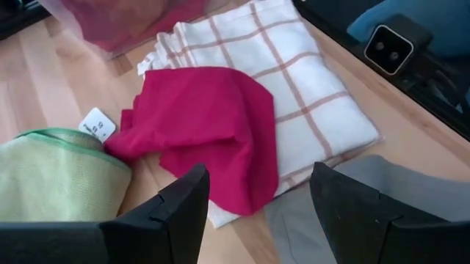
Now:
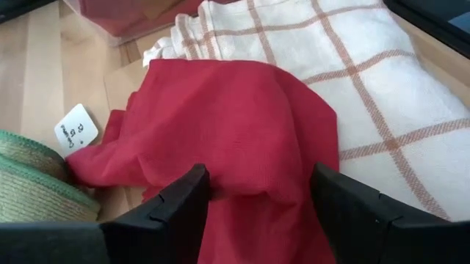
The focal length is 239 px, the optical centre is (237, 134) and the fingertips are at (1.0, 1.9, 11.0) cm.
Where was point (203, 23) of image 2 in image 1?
[179, 41]
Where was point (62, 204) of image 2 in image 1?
[113, 169]
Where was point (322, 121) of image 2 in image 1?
[264, 101]
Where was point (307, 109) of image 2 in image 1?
[255, 95]
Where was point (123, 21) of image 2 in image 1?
[114, 40]
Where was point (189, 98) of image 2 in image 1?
[177, 96]
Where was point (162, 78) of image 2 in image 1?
[157, 84]
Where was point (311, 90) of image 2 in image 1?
[257, 82]
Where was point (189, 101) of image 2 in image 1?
[178, 97]
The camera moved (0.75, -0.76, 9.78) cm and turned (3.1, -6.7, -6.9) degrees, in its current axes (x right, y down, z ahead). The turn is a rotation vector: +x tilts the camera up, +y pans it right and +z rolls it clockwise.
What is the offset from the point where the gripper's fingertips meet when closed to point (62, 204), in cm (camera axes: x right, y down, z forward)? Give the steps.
In image 1: (113, 169)
Lens distortion: small
Corrected for the turn = (113, 169) rotated by (-3.1, 6.7, 6.9) degrees = (142, 167)
Disparity in x = 142 - 62 = 80 px
Pixels from centre = 142 - 237 = -95 px
Depth = (focal length × move right - pixels from centre × move ahead) / disparity = (239 × 0.75 - (-95) × 9.78) / 80 = (179.25 - (-929.1)) / 80 = 1108.35 / 80 = 13.9 cm
Right of the camera ≈ -10.3 cm
Down from the camera ≈ 4.2 cm
From the fingertips = (right, down, depth) - fingertips = (-10.3, 4.2, 13.9) - (1.0, 1.9, 11.0) = (-11.3, 2.3, 2.9) cm
Is that point where the fingertips would close? no
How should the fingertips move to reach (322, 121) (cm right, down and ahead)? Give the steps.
In image 1: (264, 101)
Lens distortion: small
Corrected for the turn = (264, 101) rotated by (-3.1, 6.7, 6.9) degrees = (296, 119)
Disparity in x = 296 - 322 = -26 px
Pixels from centre = 296 - 237 = 59 px
Depth = (focal length × move right - pixels from centre × move ahead) / disparity = (239 × 0.75 - 59 × 9.78) / (-26) = (179.25 - 577.02) / (-26) = -397.77 / (-26) = 15.3 cm
Right of the camera = (x - centre x) × depth / focal length = (322 - 237) × 15.3 / 239 = 5.4 cm
Down from the camera = (y - centre y) × depth / focal length = (121 - 134) × 15.3 / 239 = -0.8 cm
From the fingertips = (right, down, depth) - fingertips = (5.4, -0.8, 15.3) - (1.0, 1.9, 11.0) = (4.4, -2.7, 4.3) cm
Is that point where the fingertips would close? no
